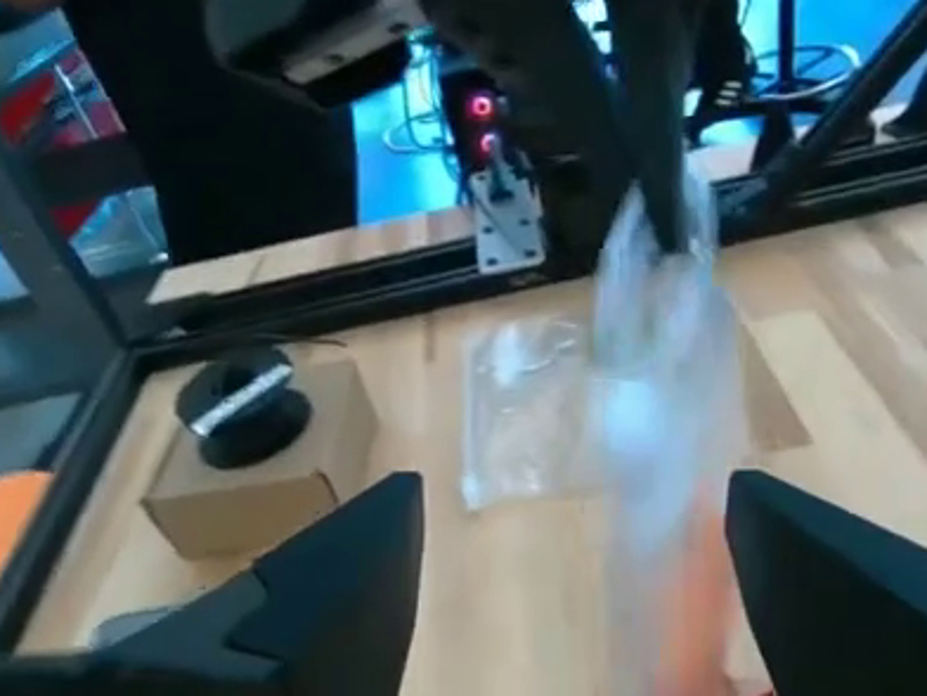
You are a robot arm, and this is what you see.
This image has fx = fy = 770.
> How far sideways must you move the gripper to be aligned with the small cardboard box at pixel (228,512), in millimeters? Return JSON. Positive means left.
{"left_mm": 167}
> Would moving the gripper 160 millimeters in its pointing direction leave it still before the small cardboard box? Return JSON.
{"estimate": true}
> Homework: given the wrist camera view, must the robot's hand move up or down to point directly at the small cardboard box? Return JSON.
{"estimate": "down"}
